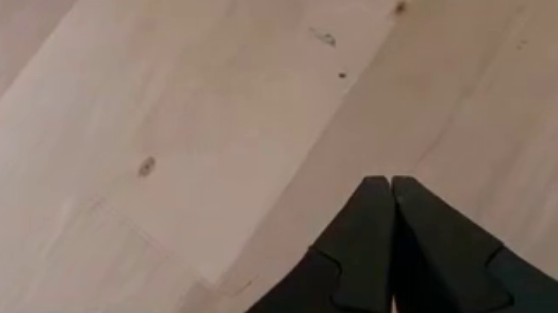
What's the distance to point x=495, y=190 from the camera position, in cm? It's about 13.8 cm away.
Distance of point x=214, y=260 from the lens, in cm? That's 15.3 cm.
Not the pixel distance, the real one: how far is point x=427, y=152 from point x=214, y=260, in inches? Straight line: 2.5 in.
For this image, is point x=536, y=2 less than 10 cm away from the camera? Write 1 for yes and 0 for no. 0
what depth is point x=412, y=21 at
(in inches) Around 6.1 in.
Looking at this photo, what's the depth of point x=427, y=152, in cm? Point x=427, y=152 sits about 14.5 cm away.
